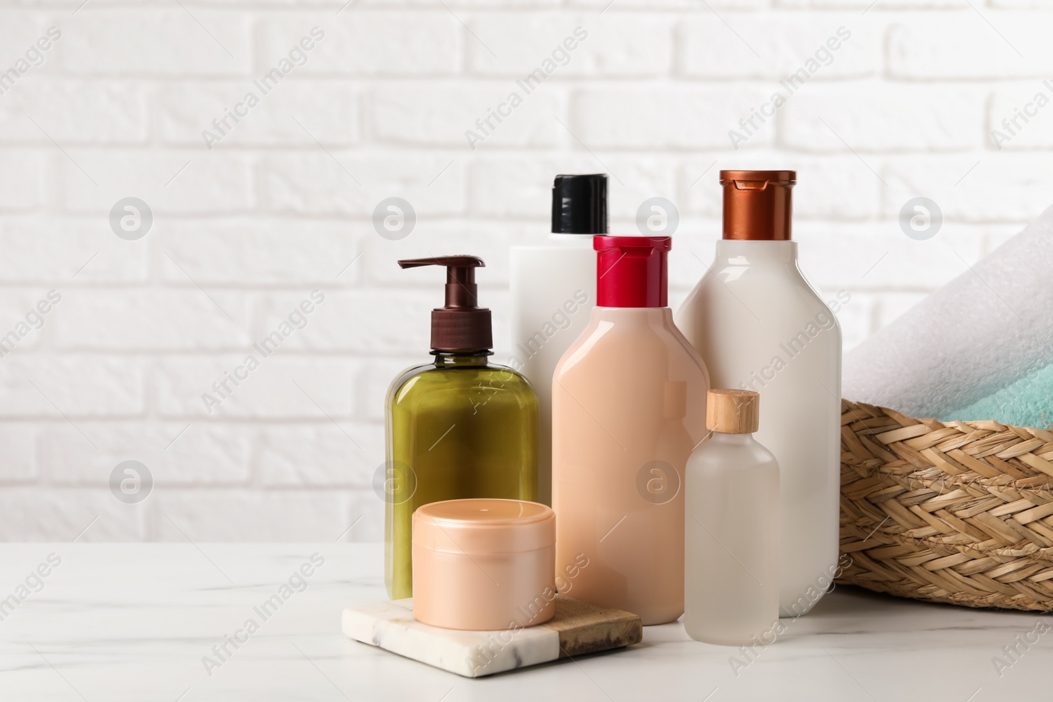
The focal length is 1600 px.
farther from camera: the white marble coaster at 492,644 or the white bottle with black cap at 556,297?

white bottle with black cap

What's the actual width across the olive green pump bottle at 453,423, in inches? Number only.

2.9

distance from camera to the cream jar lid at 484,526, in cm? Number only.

70.3

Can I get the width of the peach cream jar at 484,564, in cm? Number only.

6.3

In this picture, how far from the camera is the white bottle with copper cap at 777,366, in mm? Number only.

755

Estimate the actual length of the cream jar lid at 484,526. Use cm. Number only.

6.3

